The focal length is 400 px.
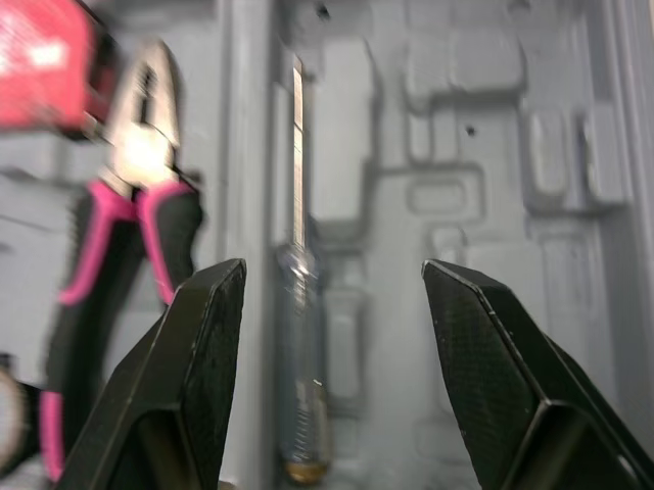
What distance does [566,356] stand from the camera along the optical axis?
0.207 feet

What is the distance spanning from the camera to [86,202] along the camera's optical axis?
0.135 m

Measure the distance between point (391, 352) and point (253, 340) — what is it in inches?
1.81

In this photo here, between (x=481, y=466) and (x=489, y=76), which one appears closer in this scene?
(x=481, y=466)

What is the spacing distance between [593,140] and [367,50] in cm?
7.4

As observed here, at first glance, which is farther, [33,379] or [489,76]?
[33,379]

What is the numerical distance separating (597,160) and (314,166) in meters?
0.084

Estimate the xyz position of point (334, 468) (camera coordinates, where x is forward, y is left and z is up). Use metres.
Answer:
(0.126, -0.002, -0.071)

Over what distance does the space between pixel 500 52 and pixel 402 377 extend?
0.107 m

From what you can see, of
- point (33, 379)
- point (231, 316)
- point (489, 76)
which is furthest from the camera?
point (33, 379)

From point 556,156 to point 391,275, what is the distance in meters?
0.062

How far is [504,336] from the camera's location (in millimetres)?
66

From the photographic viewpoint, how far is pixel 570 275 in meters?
0.119

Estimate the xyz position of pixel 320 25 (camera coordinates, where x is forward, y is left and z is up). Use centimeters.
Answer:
(14.7, 0.3, 8.1)

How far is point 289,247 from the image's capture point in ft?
0.419

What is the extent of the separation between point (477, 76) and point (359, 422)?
11.6 centimetres

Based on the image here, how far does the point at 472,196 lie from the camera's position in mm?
133

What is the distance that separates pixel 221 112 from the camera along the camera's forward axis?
0.133 meters

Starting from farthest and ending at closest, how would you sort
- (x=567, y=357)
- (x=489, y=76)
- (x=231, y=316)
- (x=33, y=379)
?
(x=33, y=379), (x=489, y=76), (x=231, y=316), (x=567, y=357)

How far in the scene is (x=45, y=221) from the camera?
16.4 cm

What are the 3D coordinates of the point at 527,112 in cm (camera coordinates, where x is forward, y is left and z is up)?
(12.6, -6.4, 4.2)

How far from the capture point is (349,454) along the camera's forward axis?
0.420 feet
